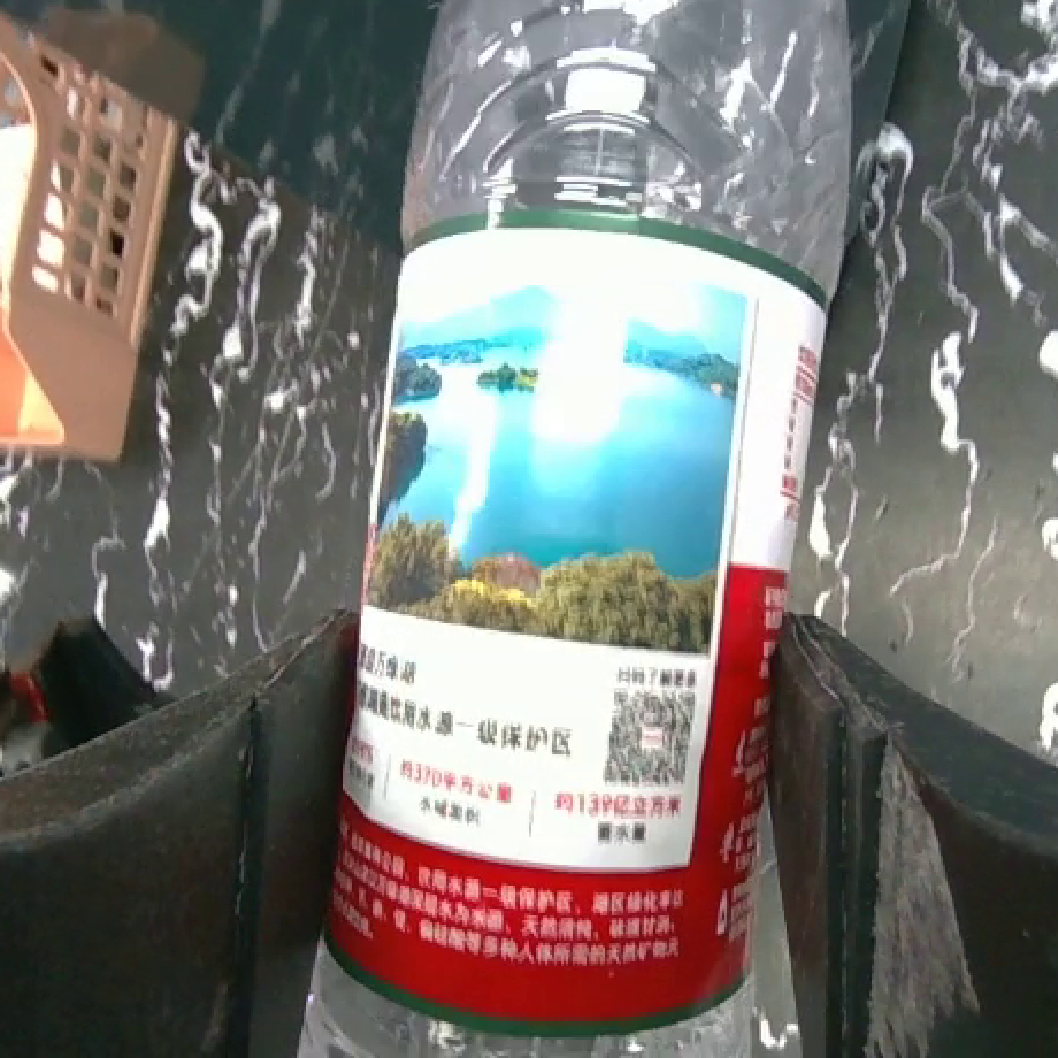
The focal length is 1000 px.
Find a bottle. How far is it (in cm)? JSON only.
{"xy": [629, 159], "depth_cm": 12.3}
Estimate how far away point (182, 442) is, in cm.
56.6
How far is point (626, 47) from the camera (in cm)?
12.5
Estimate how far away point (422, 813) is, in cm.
11.8
